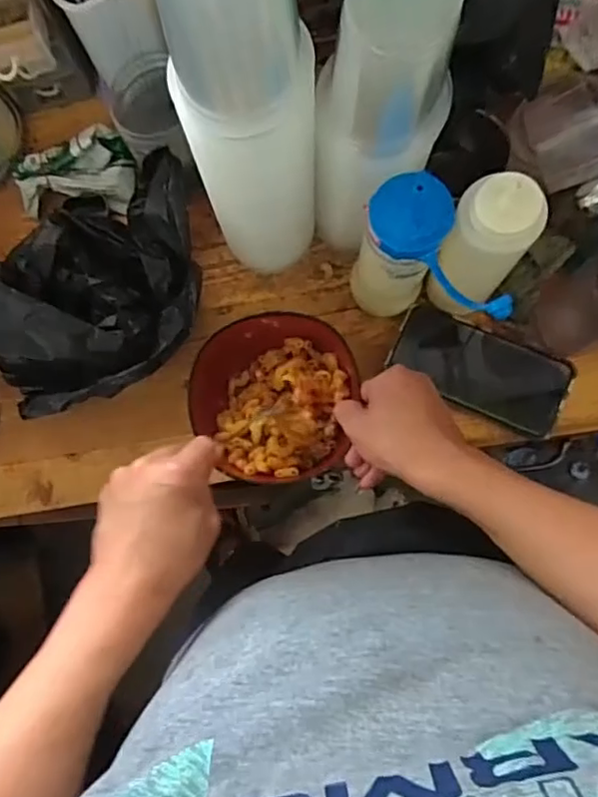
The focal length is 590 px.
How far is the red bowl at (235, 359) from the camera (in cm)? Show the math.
Endpoints: (187, 395), (359, 395)
True size ≈ 16.2 cm
Apparent size = 359 − 187 = 172 px
Depth = focal length × true size ÷ apparent size = 590 × 16.2 ÷ 172 = 55.6 cm
